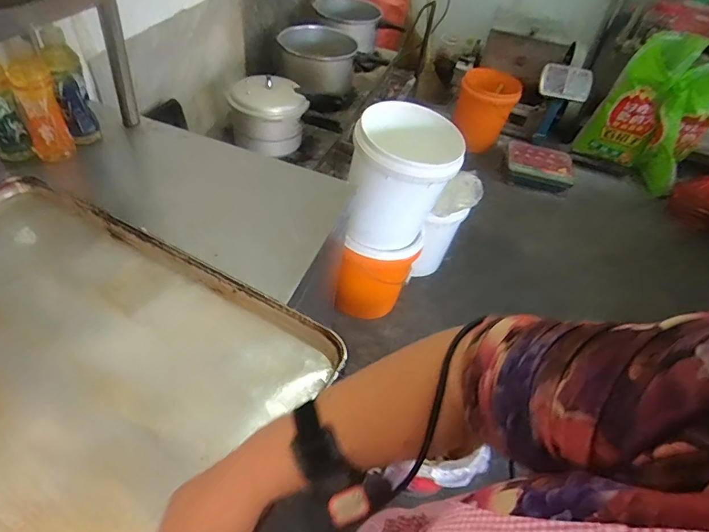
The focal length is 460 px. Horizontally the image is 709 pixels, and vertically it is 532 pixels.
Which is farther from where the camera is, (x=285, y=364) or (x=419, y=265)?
(x=419, y=265)

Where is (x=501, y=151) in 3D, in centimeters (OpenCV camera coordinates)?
(79.7, -62.8, 257.8)

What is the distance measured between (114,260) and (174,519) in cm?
39.1

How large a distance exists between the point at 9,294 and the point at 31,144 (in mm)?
478

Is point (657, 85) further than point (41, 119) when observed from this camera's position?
Yes

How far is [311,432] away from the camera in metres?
0.351

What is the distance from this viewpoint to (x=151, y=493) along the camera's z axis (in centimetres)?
43.6

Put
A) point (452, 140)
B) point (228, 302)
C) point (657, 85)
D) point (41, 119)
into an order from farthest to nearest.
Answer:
point (657, 85) → point (452, 140) → point (41, 119) → point (228, 302)

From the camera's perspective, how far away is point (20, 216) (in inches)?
24.93

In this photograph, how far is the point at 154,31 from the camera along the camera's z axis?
138.2 cm

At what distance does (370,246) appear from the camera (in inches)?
58.86

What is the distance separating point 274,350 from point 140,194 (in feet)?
1.840

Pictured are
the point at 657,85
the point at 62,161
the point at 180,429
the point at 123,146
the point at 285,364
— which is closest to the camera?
the point at 180,429

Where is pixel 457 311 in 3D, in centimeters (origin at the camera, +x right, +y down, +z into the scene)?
(44.3, 20.1, 204.0)

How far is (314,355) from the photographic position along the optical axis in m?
0.567

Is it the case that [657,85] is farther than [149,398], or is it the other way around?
[657,85]

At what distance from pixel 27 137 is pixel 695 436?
1.078 metres

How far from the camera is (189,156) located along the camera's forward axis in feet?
3.049

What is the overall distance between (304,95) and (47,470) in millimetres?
1440

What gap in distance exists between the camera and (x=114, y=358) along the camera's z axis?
1.722ft

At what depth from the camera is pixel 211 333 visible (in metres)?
0.570

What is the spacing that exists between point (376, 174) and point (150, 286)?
797 millimetres

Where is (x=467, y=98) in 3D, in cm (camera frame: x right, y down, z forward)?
(64.8, -97.3, 271.4)
